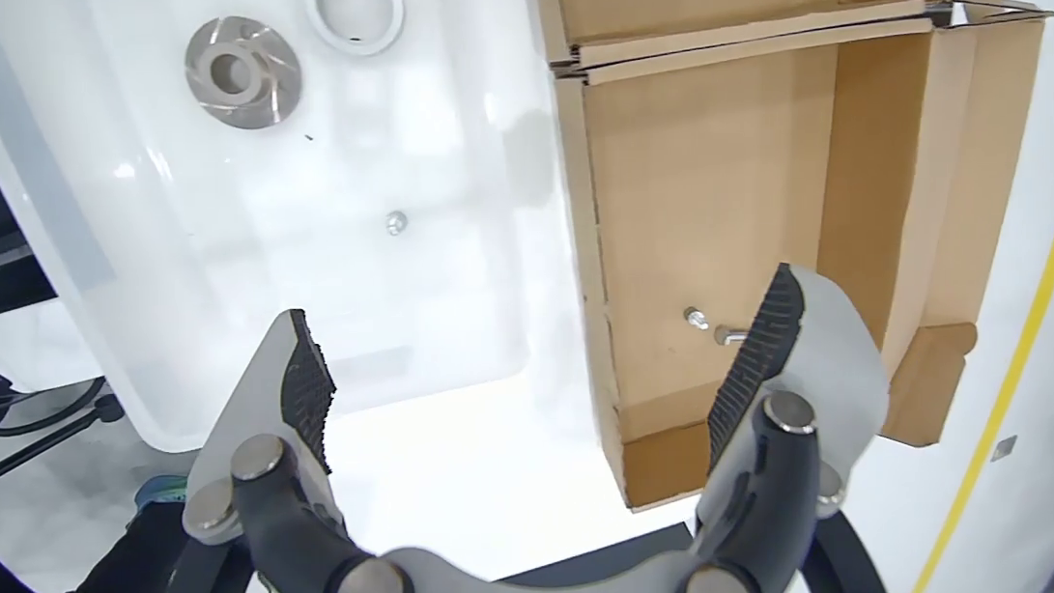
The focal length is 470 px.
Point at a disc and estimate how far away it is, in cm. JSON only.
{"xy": [242, 72], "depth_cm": 23.3}
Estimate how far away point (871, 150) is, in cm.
30.7
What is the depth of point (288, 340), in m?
0.108
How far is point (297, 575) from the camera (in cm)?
6.4
